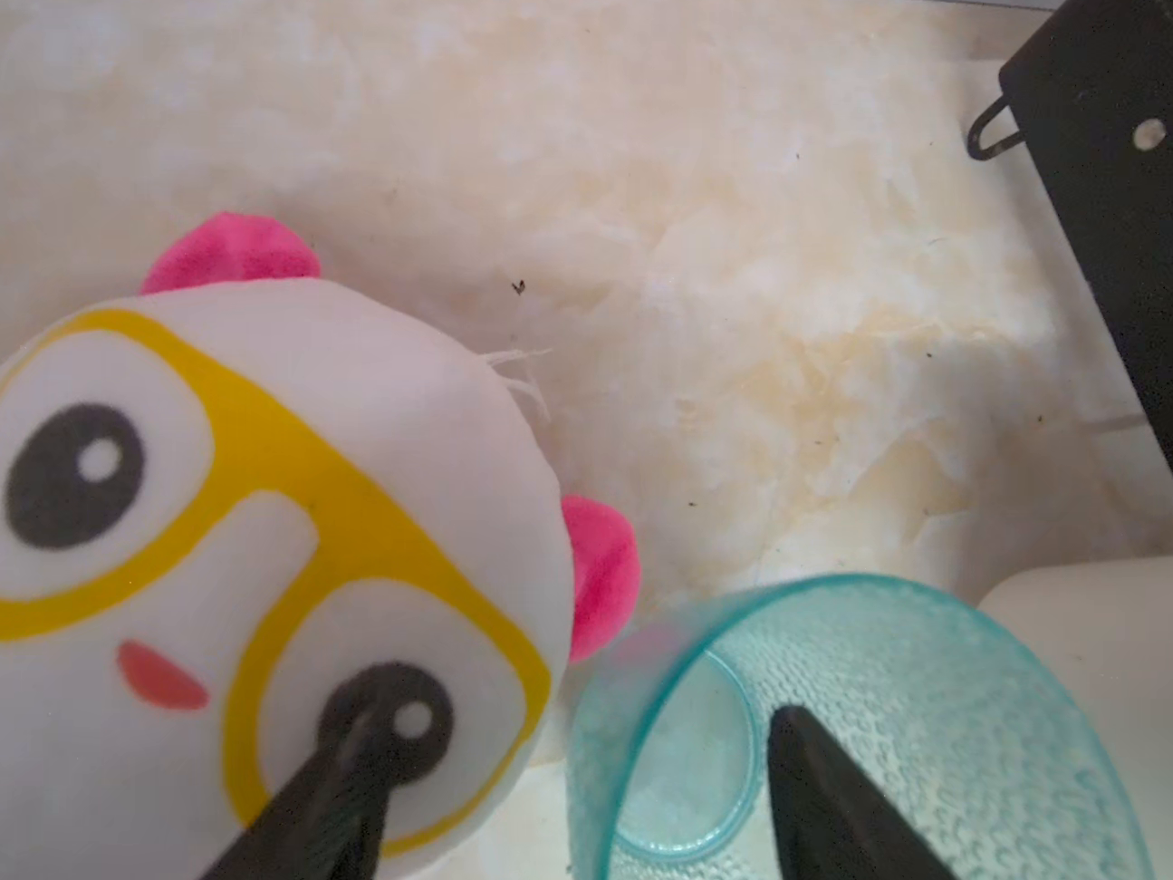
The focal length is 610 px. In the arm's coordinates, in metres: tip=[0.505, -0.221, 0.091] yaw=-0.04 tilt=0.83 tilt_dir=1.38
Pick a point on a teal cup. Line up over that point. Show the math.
Teal cup: at (930, 693)
Spot straight below the gripper: (575, 740)
Offset right in the image ~ 0.063 m
Offset up in the image ~ 0.006 m
Image right, in the arm's axes = (cos(yaw), sin(yaw)) = (cos(-0.04), sin(-0.04)) = (0.999, -0.040)
Image up, in the arm's axes = (-sin(yaw), cos(yaw)) = (0.040, 0.999)
Move = offset right * image right + offset up * image up = 0.063 * (0.999, -0.040) + 0.006 * (0.040, 0.999) = (0.063, 0.003) m
Target = tip + move = (0.505, -0.221) + (0.063, 0.003) = (0.568, -0.218) m
Distance to move = sqrt(0.063**2 + 0.003**2) = 0.063 m
Lined up already (within 0.02 m)? 0.063 >= 0.02, so no
